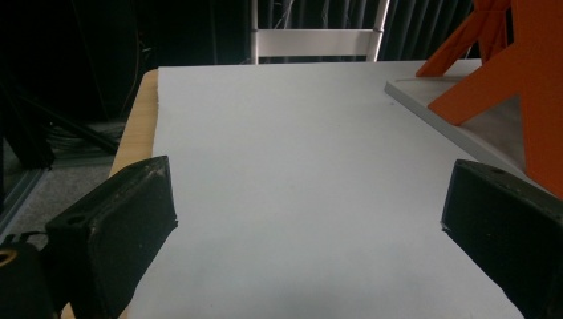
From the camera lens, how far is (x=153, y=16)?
148.0cm

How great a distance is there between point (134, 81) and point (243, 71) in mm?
1234

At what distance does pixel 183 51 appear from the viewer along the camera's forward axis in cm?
160.6

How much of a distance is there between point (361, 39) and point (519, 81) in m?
1.60

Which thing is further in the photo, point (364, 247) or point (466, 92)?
point (466, 92)

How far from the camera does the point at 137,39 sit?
131.2 cm

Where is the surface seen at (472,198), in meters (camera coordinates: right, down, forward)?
(0.057, 0.012, 0.085)

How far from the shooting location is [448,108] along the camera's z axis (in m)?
0.26

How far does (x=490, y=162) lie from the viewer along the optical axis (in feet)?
0.73

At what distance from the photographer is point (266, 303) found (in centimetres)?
13.2

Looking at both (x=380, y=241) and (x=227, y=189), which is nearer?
(x=380, y=241)

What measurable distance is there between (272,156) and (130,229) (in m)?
0.16

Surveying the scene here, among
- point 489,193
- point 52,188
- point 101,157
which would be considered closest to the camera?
point 489,193

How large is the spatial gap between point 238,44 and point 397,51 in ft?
3.69

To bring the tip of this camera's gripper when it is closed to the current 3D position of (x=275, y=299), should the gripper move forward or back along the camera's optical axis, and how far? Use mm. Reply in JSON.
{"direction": "forward", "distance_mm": 20}

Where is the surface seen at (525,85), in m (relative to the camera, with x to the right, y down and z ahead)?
(0.166, -0.050, 0.194)

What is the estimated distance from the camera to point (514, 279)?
0.07 meters

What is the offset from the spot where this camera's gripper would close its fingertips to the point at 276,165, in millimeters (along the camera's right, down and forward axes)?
(-13, -3, 103)

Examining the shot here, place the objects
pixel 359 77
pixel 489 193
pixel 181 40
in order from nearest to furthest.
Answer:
1. pixel 489 193
2. pixel 359 77
3. pixel 181 40

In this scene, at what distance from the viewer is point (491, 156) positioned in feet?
0.73

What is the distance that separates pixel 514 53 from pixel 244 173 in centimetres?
20.6

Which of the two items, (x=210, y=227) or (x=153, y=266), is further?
(x=210, y=227)

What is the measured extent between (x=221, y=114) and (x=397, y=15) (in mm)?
2027

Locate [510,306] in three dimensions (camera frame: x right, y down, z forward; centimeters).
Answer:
(10.9, 7.0, 13.6)

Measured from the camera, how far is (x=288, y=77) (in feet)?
1.20

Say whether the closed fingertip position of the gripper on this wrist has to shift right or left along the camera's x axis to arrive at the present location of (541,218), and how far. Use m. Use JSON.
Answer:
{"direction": "right", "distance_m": 0.050}

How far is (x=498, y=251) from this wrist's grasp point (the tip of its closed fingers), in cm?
6.3
